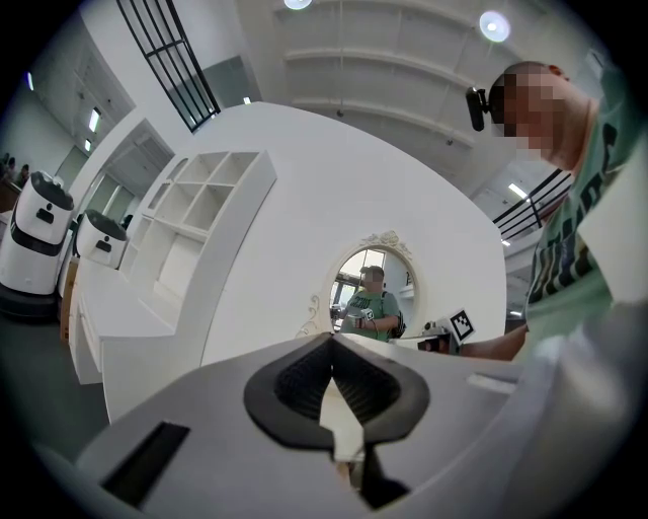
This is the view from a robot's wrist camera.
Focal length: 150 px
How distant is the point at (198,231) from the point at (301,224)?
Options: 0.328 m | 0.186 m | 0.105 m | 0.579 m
0.579 m
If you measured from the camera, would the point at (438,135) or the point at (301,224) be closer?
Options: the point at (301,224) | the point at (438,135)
the point at (301,224)
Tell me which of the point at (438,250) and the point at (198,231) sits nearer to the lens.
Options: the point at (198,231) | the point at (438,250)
the point at (198,231)
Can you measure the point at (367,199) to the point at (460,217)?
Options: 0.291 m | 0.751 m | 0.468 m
0.751 m
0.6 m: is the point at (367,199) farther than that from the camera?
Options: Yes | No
Yes
